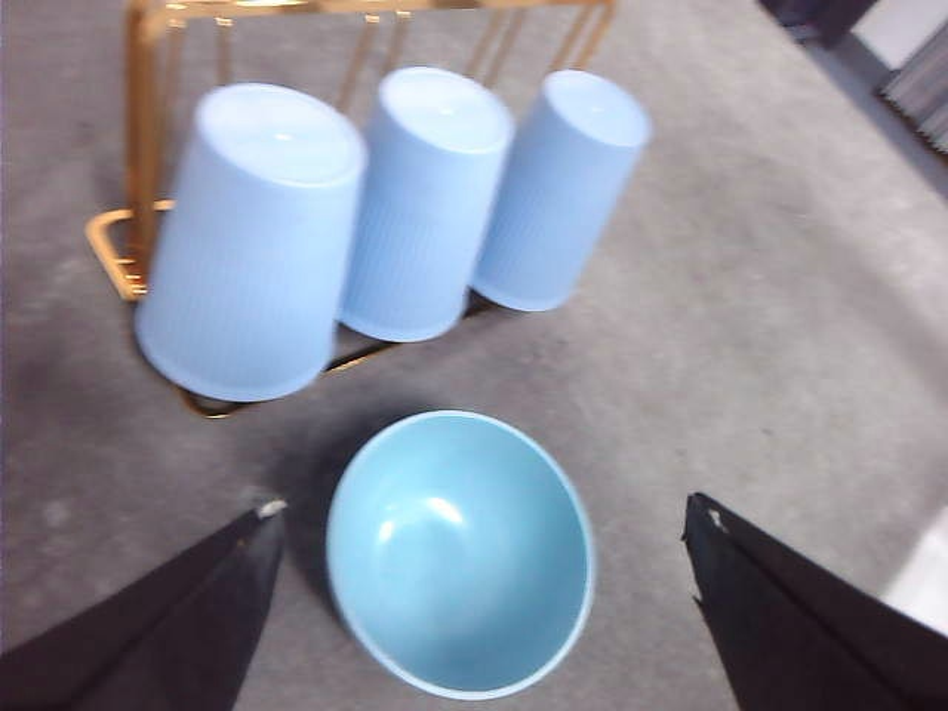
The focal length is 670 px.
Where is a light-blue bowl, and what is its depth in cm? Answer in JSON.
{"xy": [459, 541], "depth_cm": 33.3}
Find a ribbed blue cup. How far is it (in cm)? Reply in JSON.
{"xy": [234, 319], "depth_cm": 26.1}
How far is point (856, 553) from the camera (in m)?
0.456
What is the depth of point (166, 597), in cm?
8.8
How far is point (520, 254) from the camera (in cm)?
36.1
